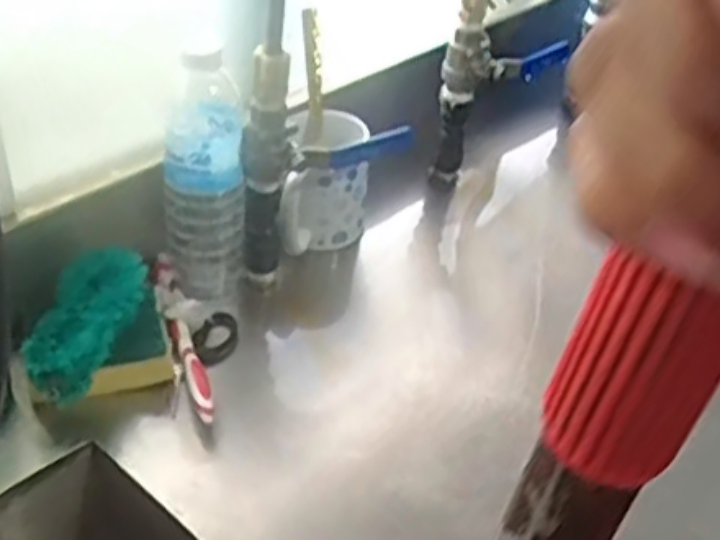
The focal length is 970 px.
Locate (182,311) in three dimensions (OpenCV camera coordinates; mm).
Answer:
(-132, 31, 726)

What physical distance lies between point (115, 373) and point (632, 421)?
0.556 m

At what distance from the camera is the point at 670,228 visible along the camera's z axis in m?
0.158

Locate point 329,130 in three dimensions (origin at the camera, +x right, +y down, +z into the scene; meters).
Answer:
(-0.026, -0.121, 0.842)

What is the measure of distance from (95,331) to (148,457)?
94 millimetres

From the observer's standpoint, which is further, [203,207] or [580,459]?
[203,207]

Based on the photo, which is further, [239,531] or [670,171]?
[239,531]

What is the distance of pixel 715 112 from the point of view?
0.146 metres

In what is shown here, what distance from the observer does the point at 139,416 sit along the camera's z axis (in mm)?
687

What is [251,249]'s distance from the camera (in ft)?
2.544

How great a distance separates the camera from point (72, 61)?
29.51 inches

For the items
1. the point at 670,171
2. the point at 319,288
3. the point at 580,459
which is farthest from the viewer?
the point at 319,288

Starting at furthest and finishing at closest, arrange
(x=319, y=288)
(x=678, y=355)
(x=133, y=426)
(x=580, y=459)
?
(x=319, y=288), (x=133, y=426), (x=580, y=459), (x=678, y=355)

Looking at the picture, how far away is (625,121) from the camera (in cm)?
15.8

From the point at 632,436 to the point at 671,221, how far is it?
0.056m

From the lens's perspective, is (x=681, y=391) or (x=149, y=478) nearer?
(x=681, y=391)

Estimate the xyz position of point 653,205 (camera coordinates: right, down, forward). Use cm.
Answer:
(4.8, -1.1, 15.8)

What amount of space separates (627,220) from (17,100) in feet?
2.225

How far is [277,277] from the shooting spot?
0.803 meters

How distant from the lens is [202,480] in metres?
0.649

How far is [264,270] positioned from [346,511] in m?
0.252

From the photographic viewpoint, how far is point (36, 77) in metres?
0.751
